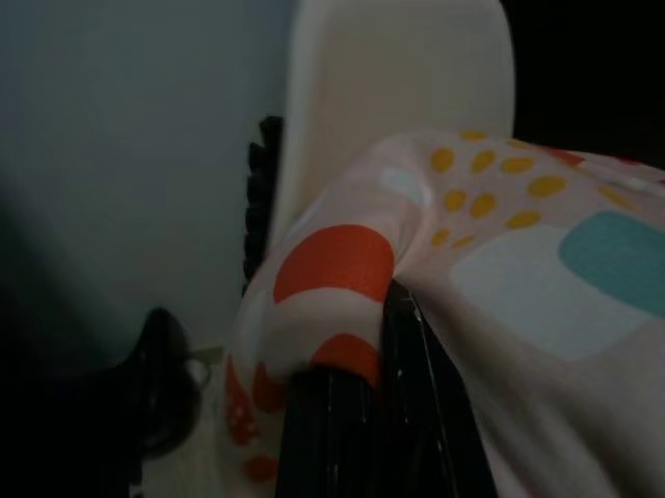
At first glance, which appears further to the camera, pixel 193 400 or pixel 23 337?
pixel 193 400

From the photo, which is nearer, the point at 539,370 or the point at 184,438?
the point at 539,370

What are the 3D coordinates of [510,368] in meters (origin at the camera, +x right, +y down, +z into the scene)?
(0.032, 0.023, 0.078)

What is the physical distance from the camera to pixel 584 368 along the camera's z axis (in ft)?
0.24

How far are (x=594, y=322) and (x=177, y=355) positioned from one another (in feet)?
3.15

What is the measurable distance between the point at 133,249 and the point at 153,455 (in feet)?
2.42

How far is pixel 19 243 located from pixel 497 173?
959 millimetres

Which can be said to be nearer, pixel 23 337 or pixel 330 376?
pixel 330 376

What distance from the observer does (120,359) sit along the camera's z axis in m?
1.39

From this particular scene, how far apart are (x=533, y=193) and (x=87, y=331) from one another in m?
1.00

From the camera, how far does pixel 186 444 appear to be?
1204 millimetres

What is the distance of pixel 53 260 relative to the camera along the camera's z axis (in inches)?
32.64

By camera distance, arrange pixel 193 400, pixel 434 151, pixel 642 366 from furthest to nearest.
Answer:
pixel 193 400, pixel 434 151, pixel 642 366

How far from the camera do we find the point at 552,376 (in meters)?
0.07

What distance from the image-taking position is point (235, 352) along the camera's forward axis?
0.341ft

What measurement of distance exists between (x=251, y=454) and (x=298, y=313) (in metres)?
0.05

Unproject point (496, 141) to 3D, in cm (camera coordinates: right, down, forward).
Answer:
(5.4, -3.6, 14.2)

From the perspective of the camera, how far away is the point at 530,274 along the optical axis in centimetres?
9.7

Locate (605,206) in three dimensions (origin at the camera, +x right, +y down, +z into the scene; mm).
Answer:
(68, -10, 107)

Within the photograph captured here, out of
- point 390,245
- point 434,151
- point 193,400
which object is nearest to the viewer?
point 390,245

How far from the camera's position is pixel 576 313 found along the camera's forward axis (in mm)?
82

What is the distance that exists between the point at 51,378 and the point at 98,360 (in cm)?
11.3

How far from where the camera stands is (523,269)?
0.326 feet
